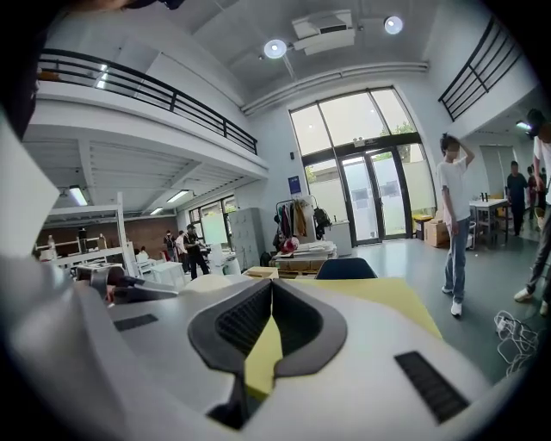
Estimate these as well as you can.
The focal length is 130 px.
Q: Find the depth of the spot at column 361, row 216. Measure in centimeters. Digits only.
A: 303.5
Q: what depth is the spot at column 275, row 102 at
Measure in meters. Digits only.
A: 3.245
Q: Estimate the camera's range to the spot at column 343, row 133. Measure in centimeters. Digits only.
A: 302.3
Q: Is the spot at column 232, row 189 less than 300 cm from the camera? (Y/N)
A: N.
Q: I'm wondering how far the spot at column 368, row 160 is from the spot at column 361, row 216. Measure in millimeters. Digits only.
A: 1504
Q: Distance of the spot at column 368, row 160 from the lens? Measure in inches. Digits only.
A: 110.8
